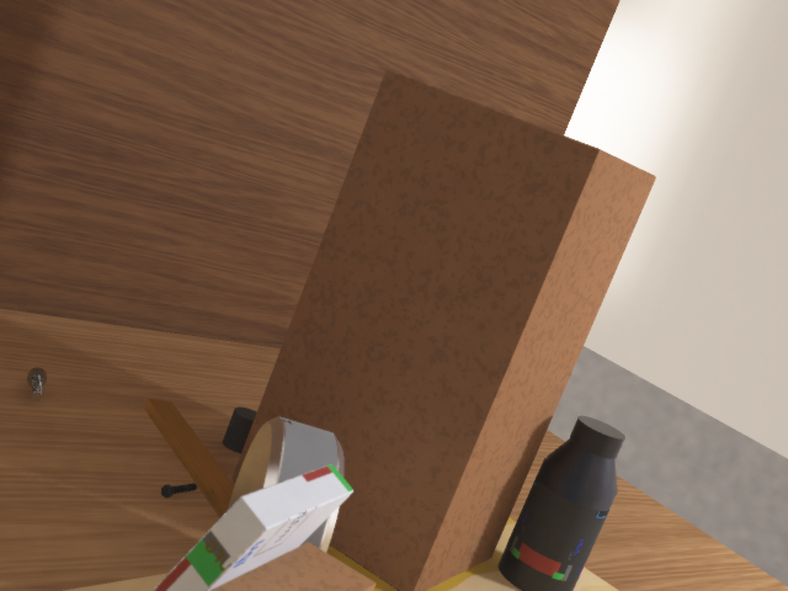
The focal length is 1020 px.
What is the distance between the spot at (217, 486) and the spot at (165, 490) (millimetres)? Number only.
31
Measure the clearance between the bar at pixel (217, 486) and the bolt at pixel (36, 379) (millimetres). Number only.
64
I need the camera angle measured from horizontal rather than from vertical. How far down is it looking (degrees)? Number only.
10
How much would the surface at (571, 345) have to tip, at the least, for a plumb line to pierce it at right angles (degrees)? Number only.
90
